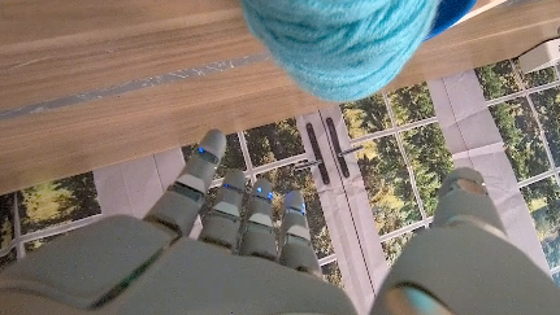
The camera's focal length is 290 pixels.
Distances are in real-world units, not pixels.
How far from the point at (429,57) is the point at (522,245)? Roughly is fine. Write numbers in words.
Answer: Forty-eight centimetres.
Are the camera and the point at (56,210) separated by more than 20 centimetres?
Answer: Yep.
Next: the point at (526,74) or the point at (429,57), which is closer to the camera?
Answer: The point at (429,57).
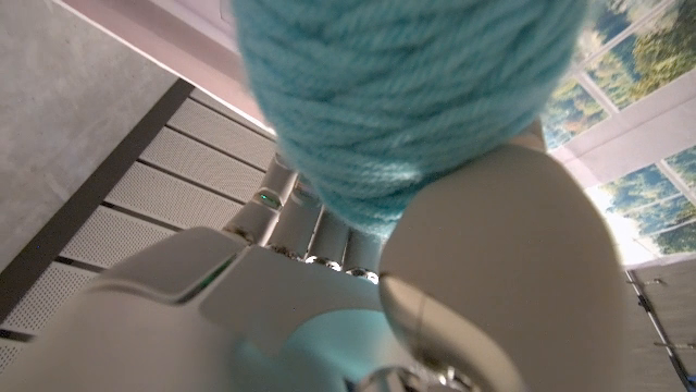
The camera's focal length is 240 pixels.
How far from the point at (69,99) is the point at (365,175)? Roughly is fine. Write numbers in words.
Answer: One hundred seven centimetres.
Are the camera and the point at (67,260) separated by more than 40 centimetres?
Answer: Yep.
Next: the point at (69,99) or the point at (581,132), which is closer to the camera?
Answer: The point at (581,132).
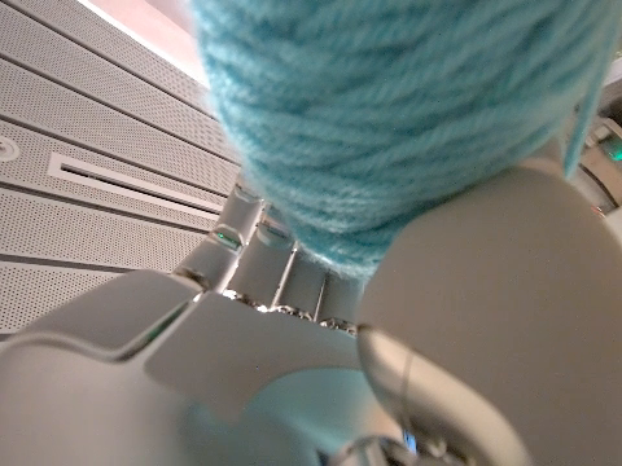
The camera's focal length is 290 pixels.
How far from the point at (289,114) is the point at (439,170)? Roughly is fine. Write numbers in words.
Answer: Four centimetres.
Are the camera and the point at (188,126) separated by more than 94 centimetres?
Answer: Yep.
Next: the point at (395,209) or the point at (109,209), which is closer to the camera?
Answer: The point at (395,209).
